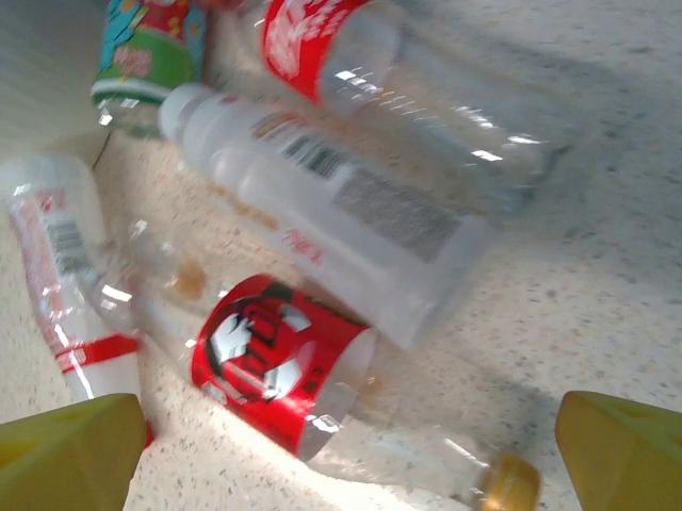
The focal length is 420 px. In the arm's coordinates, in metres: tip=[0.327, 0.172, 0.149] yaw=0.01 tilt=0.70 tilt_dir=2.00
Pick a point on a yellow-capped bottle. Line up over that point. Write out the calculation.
Yellow-capped bottle: pixel (282, 362)
Going straight down, the gripper lands at: (432, 365)
Gap right in the image: about -0.054 m
Gap up in the image: about 0.006 m
Image right, in the arm's axes = (cos(yaw), sin(yaw)) = (cos(0.01), sin(0.01)) = (1.000, 0.010)
Image up, in the arm's axes = (-sin(yaw), cos(yaw)) = (-0.010, 1.000)
Move = gap right * image right + gap up * image up = -0.054 * (1.000, 0.010) + 0.006 * (-0.010, 1.000) = (-0.054, 0.005) m
Goal = tip + move = (0.327, 0.172) + (-0.054, 0.005) = (0.273, 0.177) m
Distance to move = sqrt((-0.054)^2 + 0.005^2) = 0.054 m
Lined up before the move (within 0.02 m)? 0.054 >= 0.02, so no
